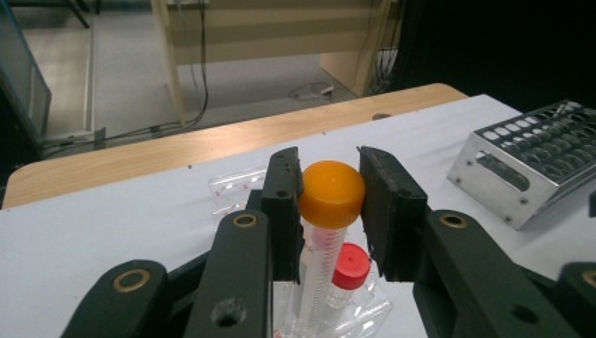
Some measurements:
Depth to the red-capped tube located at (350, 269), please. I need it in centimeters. Around 14.6 centimeters
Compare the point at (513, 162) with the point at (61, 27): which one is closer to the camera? The point at (513, 162)
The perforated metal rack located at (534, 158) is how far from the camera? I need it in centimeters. Around 33.2 centimeters
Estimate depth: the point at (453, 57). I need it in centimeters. Around 129.6 centimeters
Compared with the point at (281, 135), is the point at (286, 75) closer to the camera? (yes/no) No
